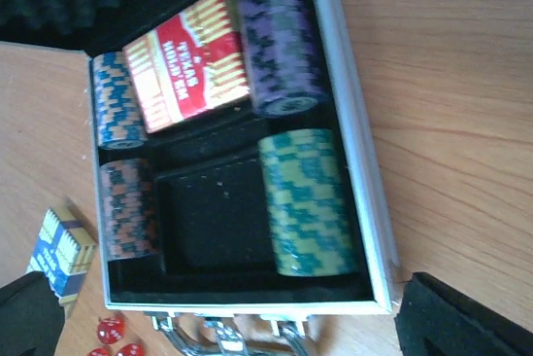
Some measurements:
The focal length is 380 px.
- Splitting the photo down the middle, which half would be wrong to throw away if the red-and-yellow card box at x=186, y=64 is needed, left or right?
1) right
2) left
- 2) left
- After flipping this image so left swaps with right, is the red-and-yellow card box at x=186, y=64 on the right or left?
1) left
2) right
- 2) right
